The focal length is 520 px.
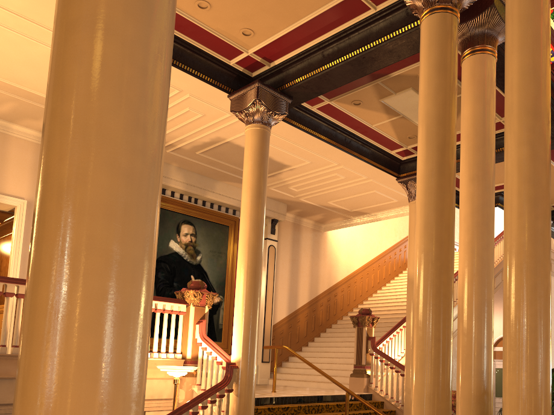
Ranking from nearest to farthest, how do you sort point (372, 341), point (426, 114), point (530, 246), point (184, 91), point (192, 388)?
point (530, 246) → point (426, 114) → point (192, 388) → point (184, 91) → point (372, 341)

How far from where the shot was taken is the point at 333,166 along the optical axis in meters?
11.5

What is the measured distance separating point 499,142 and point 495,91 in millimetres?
4073

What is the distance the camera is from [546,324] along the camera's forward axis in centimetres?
370

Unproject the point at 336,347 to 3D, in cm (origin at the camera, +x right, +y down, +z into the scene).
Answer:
(163, 374, 1370)

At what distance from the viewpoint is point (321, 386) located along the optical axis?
11.8 m

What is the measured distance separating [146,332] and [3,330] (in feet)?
18.0

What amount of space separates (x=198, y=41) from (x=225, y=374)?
4353mm

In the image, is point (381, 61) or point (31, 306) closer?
point (31, 306)

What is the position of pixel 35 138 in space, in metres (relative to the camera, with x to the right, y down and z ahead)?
(-4.58, -1.25, 10.81)

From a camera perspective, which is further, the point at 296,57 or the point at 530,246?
the point at 296,57

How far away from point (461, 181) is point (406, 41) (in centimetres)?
204

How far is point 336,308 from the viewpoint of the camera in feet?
52.2

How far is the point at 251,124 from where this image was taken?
304 inches

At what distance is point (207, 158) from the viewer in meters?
11.6

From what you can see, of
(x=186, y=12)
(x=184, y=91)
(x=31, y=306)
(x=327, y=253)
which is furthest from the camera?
(x=327, y=253)

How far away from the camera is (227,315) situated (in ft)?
41.6

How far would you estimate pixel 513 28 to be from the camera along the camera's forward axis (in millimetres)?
4483

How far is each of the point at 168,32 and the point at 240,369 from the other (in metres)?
5.59

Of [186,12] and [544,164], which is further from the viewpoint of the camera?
[186,12]

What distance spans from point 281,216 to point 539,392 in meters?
10.8

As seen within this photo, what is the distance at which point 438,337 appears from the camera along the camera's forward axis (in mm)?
4248

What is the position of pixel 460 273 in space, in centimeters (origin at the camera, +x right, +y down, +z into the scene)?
(185, 64, 513)
